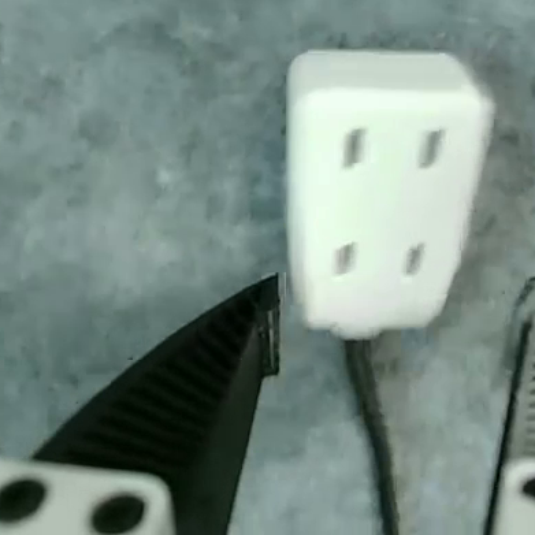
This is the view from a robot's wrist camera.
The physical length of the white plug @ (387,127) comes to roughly 5.0 cm.
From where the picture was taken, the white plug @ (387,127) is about 9.5 cm away.
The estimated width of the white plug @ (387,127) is 3.1 cm.
